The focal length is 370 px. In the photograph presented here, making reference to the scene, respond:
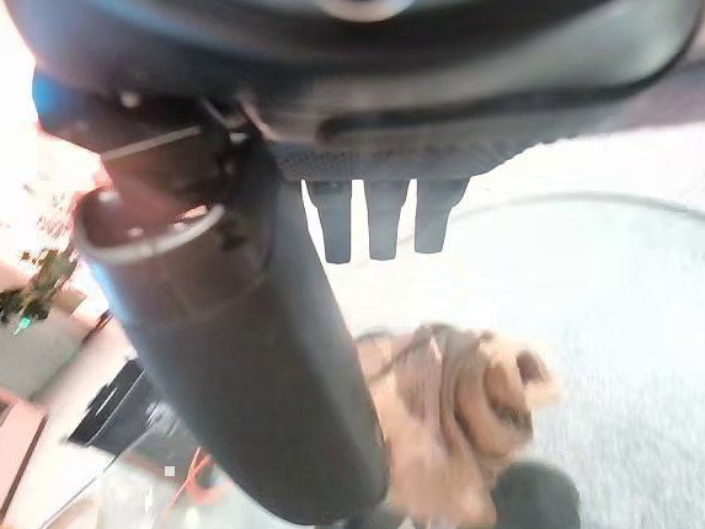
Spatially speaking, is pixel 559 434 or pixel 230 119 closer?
pixel 230 119

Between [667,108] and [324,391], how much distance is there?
1.042 m

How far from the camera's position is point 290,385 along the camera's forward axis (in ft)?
0.270

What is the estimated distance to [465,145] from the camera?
63 millimetres

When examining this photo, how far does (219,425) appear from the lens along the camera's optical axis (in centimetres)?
8.0

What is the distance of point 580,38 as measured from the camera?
0.148ft

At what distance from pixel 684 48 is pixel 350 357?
0.284 ft

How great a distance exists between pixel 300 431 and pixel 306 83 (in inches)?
2.97

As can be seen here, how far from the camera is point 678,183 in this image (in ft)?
2.207

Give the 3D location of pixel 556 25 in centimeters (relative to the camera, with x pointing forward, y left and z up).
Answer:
(4.4, -2.3, 2.7)

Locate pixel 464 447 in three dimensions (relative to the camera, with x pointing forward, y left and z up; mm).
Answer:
(211, -65, -106)

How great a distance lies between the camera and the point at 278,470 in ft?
0.298

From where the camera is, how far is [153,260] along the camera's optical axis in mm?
60

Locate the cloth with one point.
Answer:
(463, 410)

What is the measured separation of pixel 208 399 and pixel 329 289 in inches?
1.47

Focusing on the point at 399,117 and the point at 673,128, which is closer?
the point at 399,117

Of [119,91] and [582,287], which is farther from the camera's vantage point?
[582,287]

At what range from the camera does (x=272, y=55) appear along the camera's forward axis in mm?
47
